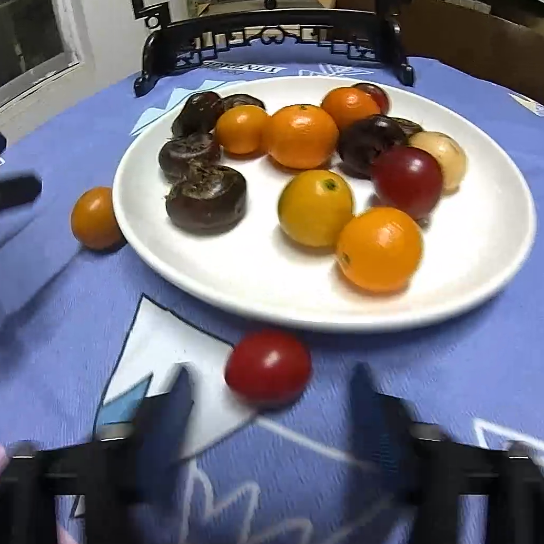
1. Check whether the loose red fruit near column 267, row 367 measures more than 10mm from side to side. Write 1 for yes and 0 for no.
1
2. Which one's further back, the white plate near column 481, row 265 or the loose red fruit near column 267, row 367?
The white plate.
3. Can you measure the loose orange near column 96, row 218 to the white plate near column 481, row 265?
201mm.
